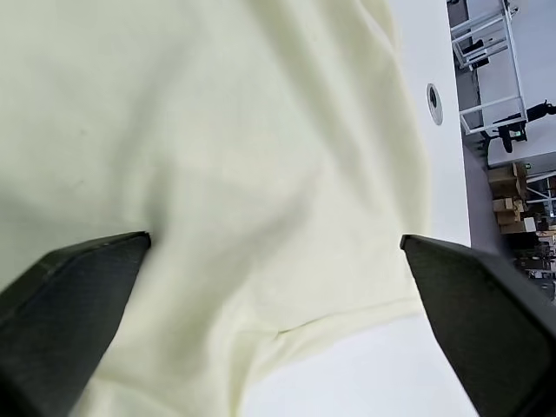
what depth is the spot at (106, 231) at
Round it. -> I'd estimate 9 cm.
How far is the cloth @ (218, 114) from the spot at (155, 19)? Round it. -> That's roughly 4 cm.
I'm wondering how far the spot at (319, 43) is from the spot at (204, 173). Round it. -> That's roughly 12 cm.
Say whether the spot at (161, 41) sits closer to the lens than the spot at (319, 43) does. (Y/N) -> Y.
